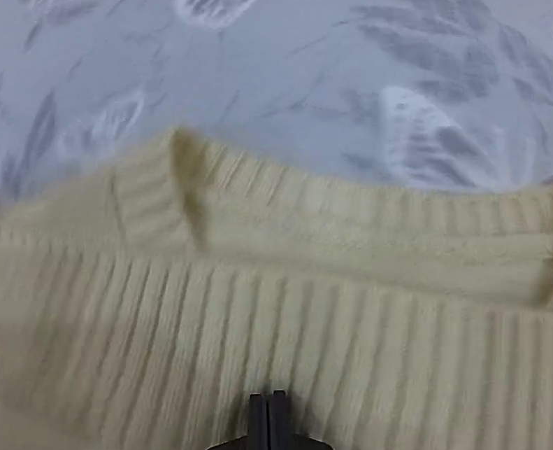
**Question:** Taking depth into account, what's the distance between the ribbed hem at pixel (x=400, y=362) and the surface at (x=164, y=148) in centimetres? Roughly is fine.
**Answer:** 11

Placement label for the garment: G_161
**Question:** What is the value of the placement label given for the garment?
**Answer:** The placement label given for the garment is G_161.

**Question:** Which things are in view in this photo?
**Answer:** In view are a pale yellow knitted garment, a light grey-blue fabric with a white and grey print, and the dark tips of a gripper.

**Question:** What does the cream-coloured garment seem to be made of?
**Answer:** The garment seems to be made of a soft knitted fabric, such as wool or cotton yarn.

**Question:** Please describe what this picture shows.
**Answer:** The picture shows a pale yellow ribbed knit garment lying on a light grey-blue patterned fabric, with the dark tips of a gripper visible at the bottom edge.

